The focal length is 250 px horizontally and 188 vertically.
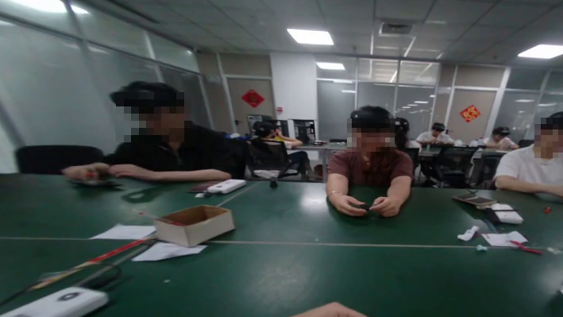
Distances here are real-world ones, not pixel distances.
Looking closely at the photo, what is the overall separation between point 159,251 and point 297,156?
268.5 centimetres

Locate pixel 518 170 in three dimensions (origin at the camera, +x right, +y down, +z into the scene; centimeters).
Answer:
(117.2, 3.1, 96.4)

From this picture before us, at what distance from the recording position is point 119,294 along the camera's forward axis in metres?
0.461

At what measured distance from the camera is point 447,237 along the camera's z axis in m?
0.505

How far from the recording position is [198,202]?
1.003m

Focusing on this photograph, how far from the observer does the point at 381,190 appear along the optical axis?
3.445 feet

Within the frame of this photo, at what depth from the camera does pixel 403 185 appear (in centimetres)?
89.8

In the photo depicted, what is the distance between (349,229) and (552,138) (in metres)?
1.250

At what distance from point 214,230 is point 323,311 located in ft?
1.412

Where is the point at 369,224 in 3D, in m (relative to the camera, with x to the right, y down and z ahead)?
(0.241, 0.245, 0.658)

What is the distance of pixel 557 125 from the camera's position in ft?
2.953

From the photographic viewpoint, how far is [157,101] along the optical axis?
146.0 cm

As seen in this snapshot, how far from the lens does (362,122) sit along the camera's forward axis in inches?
42.74

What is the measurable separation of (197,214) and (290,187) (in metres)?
0.441

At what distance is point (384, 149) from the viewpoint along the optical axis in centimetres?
110.3

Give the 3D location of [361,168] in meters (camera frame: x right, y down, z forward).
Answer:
(0.355, 0.045, 1.119)
